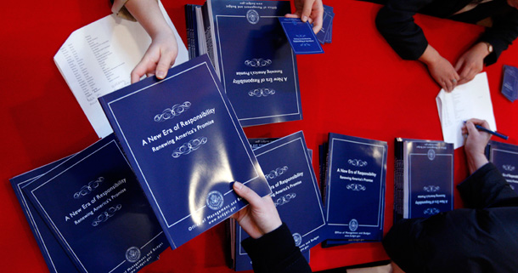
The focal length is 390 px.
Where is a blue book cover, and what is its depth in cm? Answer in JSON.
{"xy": [184, 147], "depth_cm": 64.6}
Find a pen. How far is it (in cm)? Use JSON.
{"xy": [490, 132], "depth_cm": 110.1}
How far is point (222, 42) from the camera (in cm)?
79.5
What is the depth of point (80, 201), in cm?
69.3
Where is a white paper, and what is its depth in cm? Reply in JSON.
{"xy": [464, 108], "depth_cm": 114.2}
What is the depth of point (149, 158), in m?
0.625
